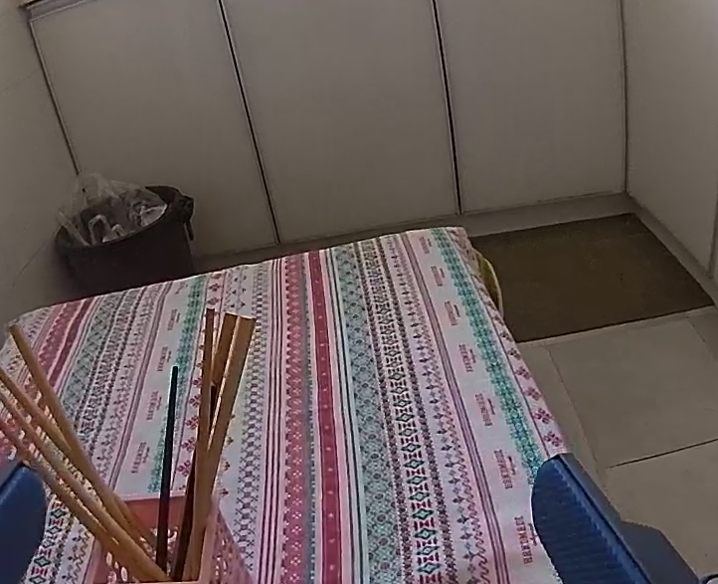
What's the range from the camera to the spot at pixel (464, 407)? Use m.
0.526 meters
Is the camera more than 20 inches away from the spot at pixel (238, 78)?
Yes
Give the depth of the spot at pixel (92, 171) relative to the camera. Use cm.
121.7 centimeters
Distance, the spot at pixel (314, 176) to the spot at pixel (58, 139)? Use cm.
54.9 centimeters
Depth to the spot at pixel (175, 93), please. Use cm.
114.3 centimeters
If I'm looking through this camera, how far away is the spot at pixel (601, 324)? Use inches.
42.2 inches
